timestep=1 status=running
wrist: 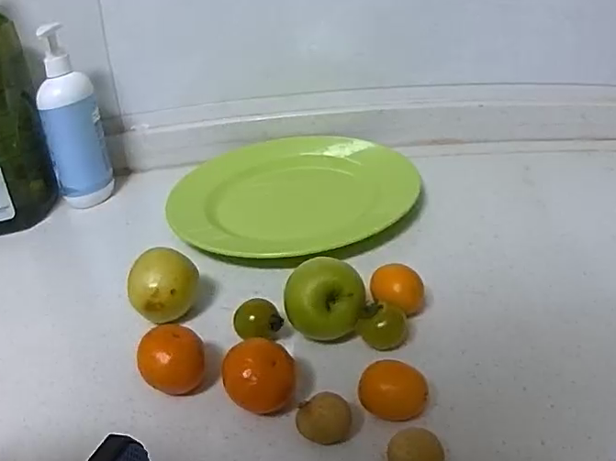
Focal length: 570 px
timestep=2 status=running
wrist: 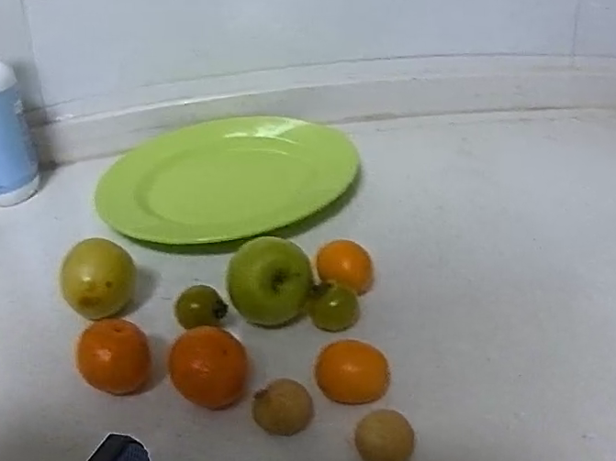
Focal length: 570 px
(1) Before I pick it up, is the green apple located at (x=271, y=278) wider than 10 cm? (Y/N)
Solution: N.
